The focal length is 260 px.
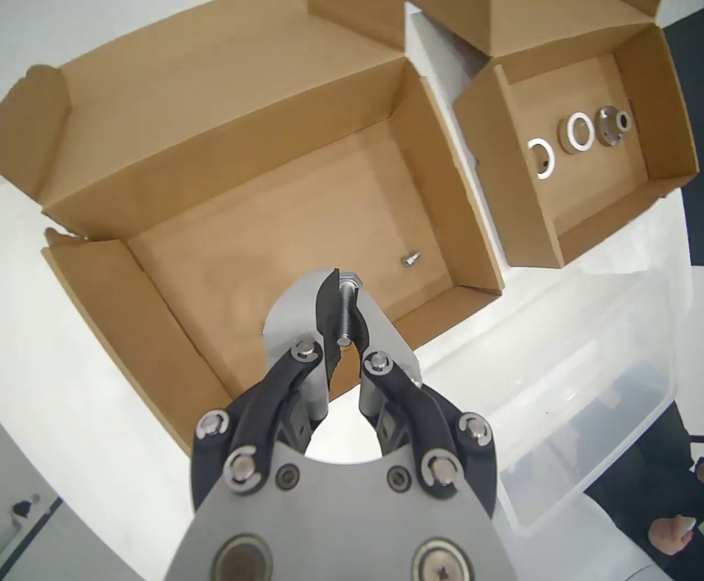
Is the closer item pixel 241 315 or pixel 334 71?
pixel 334 71

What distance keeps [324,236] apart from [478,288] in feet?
0.58

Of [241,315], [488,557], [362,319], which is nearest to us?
[488,557]

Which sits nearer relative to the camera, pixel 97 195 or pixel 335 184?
pixel 97 195

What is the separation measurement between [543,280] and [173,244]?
446 millimetres

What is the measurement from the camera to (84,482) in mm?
251

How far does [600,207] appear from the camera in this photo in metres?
0.35

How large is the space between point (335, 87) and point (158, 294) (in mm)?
241

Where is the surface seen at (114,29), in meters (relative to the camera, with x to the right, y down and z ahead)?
(-0.250, -0.289, 0.249)

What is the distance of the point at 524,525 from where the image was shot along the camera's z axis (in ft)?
0.93

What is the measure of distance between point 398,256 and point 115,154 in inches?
10.44

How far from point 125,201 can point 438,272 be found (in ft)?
1.01

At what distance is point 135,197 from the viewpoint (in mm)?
203

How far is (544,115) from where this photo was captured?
12.39 inches

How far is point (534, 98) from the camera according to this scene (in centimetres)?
30.9

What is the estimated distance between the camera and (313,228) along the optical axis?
273 millimetres

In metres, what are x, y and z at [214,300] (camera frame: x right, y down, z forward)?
(-0.128, 0.006, 0.260)

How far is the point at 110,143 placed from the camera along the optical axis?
191 millimetres

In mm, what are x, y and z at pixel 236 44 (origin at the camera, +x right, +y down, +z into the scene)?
(-112, -263, 260)

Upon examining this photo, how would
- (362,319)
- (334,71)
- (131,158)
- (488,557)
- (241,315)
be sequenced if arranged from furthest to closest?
1. (241,315)
2. (334,71)
3. (131,158)
4. (362,319)
5. (488,557)

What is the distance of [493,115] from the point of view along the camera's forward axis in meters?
0.25

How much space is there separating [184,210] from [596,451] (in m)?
0.56
